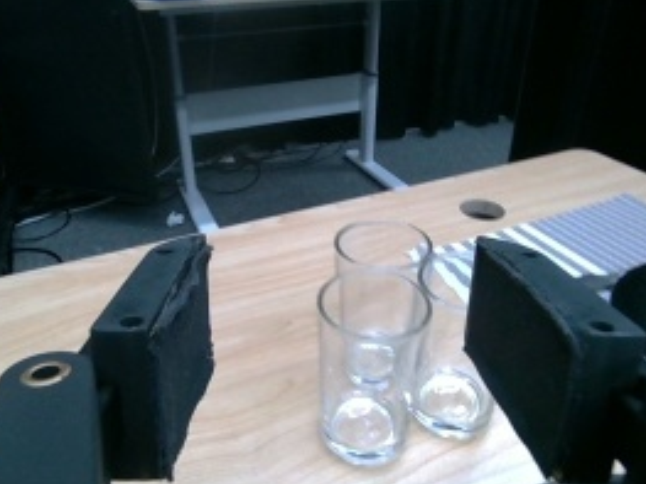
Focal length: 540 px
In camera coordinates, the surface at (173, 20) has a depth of 1.65 m.
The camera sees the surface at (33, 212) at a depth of 1.87 m.
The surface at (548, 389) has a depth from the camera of 0.08 m.
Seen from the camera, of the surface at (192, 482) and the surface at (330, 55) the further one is the surface at (330, 55).
